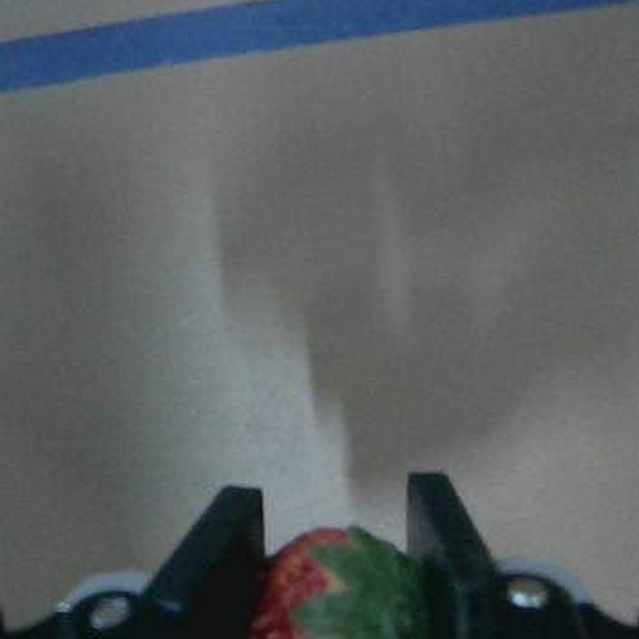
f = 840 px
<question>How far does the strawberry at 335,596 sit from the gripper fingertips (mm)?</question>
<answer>It's 36 millimeters.</answer>
